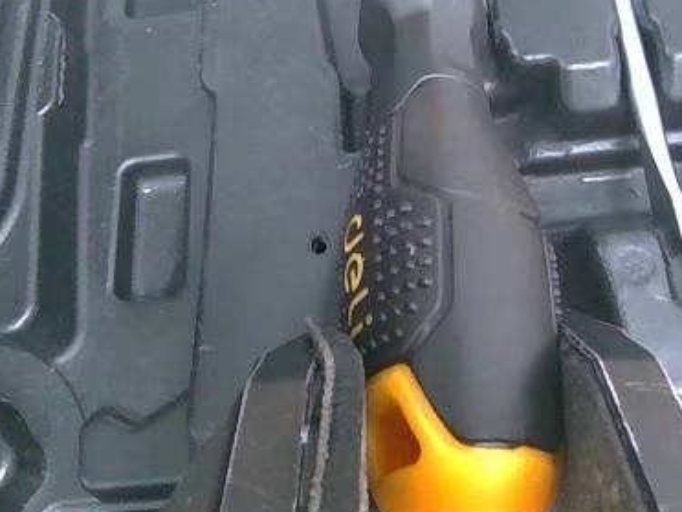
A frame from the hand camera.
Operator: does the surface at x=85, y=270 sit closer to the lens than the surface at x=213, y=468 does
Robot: no
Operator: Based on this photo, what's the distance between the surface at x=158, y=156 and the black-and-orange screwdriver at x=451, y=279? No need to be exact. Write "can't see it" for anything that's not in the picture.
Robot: ~83 millimeters
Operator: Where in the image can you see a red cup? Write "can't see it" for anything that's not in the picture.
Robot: can't see it
